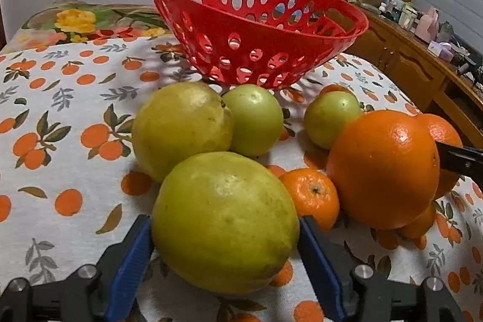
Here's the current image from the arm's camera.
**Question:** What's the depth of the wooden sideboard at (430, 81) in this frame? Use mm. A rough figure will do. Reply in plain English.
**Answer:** From where the picture was taken, the wooden sideboard at (430, 81) is about 978 millimeters away.

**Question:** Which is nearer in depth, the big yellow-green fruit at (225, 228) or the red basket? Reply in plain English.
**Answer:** Of the red basket and the big yellow-green fruit at (225, 228), the one nearer the lens is the big yellow-green fruit.

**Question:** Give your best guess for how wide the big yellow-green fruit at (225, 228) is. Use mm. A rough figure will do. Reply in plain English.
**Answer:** A gripper closing on the big yellow-green fruit at (225, 228) needs an opening of about 60 millimeters.

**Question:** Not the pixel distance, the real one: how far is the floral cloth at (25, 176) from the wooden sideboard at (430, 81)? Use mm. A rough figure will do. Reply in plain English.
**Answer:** distance from the floral cloth at (25, 176) to the wooden sideboard at (430, 81) is roughly 1486 millimeters

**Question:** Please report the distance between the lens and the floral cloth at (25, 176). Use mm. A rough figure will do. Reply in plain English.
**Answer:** The picture puts the floral cloth at (25, 176) at a depth of 147 millimeters.

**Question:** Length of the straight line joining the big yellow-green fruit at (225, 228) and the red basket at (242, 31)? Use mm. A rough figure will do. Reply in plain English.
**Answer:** In the real scene, the big yellow-green fruit at (225, 228) and the red basket at (242, 31) are separated by 141 millimeters, point to point.

